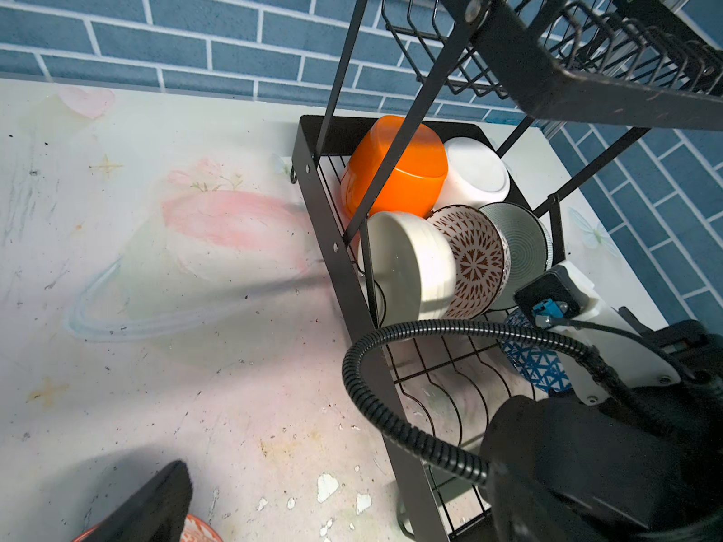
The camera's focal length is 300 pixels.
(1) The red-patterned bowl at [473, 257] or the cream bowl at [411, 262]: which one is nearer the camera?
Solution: That would be the cream bowl.
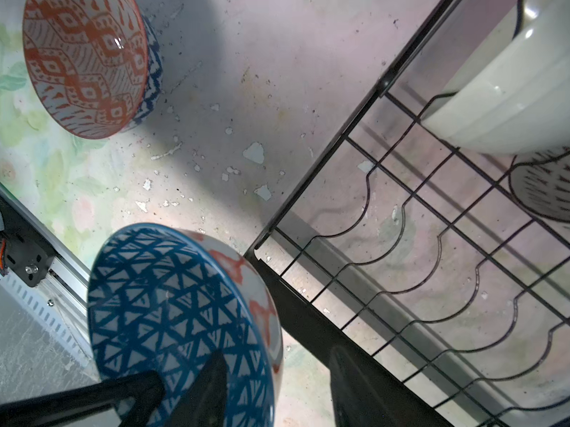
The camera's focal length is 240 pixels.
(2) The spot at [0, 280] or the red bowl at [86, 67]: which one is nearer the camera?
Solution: That would be the red bowl at [86, 67].
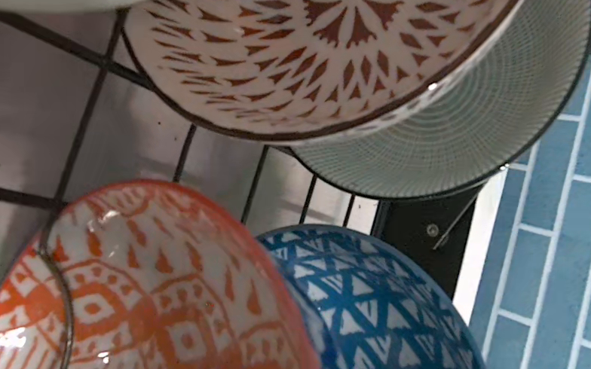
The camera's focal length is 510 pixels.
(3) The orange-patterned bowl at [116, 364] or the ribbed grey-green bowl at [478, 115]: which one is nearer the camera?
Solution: That would be the orange-patterned bowl.
